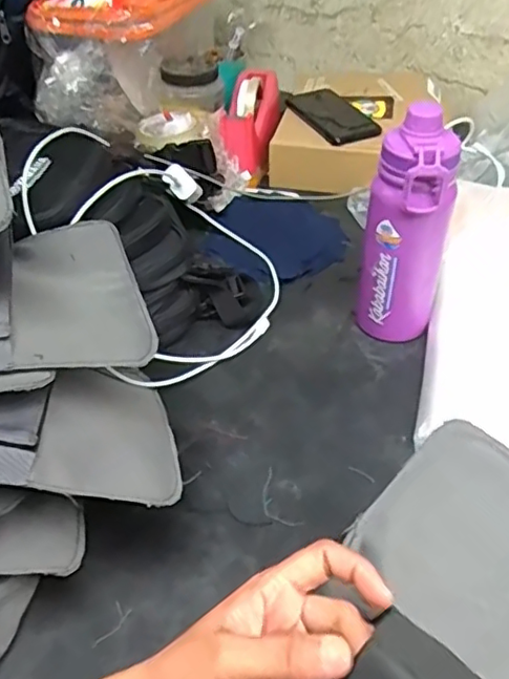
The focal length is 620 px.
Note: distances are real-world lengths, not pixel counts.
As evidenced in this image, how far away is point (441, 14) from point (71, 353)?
90.4 cm

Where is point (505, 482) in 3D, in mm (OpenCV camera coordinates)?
(141, 80, 355)

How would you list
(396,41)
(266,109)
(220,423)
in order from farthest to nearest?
1. (396,41)
2. (266,109)
3. (220,423)

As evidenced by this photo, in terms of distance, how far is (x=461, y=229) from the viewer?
756mm

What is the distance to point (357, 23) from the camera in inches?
43.32

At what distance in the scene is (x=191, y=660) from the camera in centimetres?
29.0

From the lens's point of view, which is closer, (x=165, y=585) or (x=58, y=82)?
(x=165, y=585)

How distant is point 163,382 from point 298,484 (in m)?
0.173

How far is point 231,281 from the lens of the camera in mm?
699

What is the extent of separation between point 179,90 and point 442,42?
1.534 feet

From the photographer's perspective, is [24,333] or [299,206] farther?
[299,206]

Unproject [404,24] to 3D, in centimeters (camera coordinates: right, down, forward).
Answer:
(25.5, -53.6, 106.3)

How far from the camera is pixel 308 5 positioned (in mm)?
1130

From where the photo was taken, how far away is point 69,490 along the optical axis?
40.9 centimetres

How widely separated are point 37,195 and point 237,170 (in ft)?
1.059

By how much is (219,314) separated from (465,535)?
0.403 metres

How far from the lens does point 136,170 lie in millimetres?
673

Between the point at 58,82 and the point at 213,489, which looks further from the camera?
the point at 58,82

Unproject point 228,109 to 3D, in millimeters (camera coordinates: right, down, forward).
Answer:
(-40, -348, 938)

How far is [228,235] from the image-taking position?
2.708 ft

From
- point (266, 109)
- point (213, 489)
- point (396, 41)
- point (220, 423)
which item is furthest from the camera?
point (396, 41)

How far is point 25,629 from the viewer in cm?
44.3

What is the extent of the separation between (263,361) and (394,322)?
0.142m
